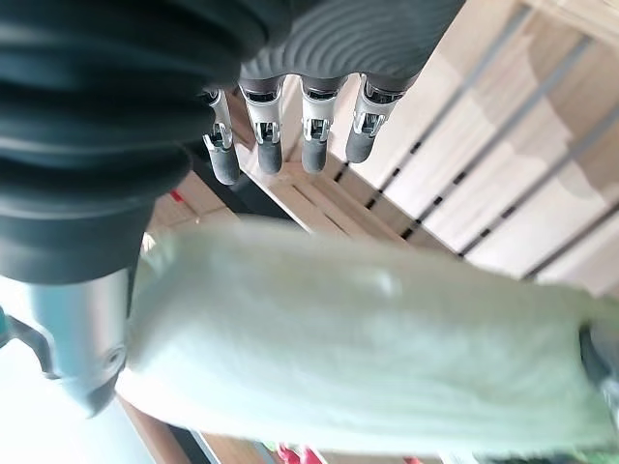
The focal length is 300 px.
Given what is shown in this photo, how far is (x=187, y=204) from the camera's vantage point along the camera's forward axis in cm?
52.1

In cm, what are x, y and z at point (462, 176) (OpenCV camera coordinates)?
(25.5, -10.8, 46.6)

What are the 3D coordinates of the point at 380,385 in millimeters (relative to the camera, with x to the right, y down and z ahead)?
(30, 48, 108)

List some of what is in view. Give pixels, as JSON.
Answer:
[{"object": "cabbage", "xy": [368, 359]}]

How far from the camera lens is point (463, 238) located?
486 mm

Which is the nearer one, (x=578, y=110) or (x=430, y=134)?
(x=578, y=110)

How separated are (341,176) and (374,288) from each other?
501mm

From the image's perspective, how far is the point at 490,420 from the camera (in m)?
0.116

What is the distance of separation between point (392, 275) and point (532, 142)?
0.430 metres

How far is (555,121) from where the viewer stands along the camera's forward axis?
384 millimetres

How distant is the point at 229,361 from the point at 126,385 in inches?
1.28

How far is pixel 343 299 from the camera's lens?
108 mm

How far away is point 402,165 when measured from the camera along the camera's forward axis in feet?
1.688

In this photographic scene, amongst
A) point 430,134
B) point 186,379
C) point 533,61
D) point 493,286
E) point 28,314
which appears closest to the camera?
point 28,314

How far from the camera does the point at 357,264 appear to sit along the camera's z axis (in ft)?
0.371

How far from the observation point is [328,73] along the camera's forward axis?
0.296ft

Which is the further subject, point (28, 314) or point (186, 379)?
point (186, 379)

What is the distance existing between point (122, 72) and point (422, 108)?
20.42 inches
